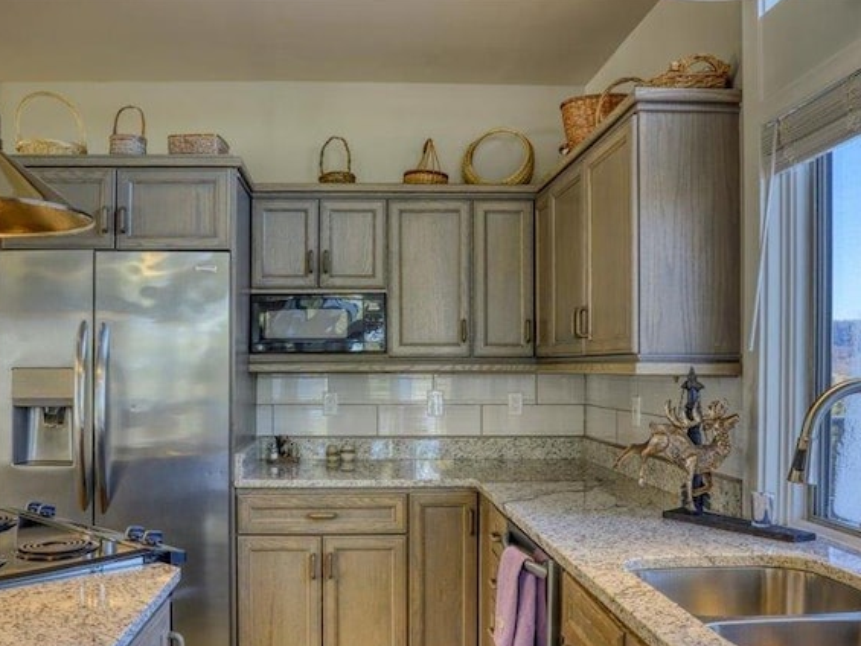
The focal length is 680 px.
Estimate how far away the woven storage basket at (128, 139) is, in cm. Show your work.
Opposite edges: (128, 104), (128, 156)
Actual span ≈ 21.7 cm
Apparent span = 156 - 104 = 52 px
Depth = focal length * actual span / apparent span = 680 * 21.7 / 52 = 283.8 cm
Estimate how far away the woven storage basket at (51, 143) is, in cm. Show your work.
Opposite edges: (15, 123), (83, 123)
Actual span ≈ 29.2 cm
Apparent span = 83 - 15 = 68 px
Depth = focal length * actual span / apparent span = 680 * 29.2 / 68 = 292.0 cm
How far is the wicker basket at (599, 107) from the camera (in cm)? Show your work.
Opposite edges: (562, 150), (639, 77)
Actual span ≈ 40.2 cm
Apparent span = sqrt((639 - 562)^2 + (150 - 77)^2) = 106 px
Depth = focal length * actual span / apparent span = 680 * 40.2 / 106 = 257.9 cm
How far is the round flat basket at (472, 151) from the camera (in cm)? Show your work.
Opposite edges: (462, 159), (535, 158)
Actual span ≈ 35.5 cm
Apparent span = sqrt((535 - 462)^2 + (159 - 158)^2) = 73 px
Depth = focal length * actual span / apparent span = 680 * 35.5 / 73 = 330.7 cm
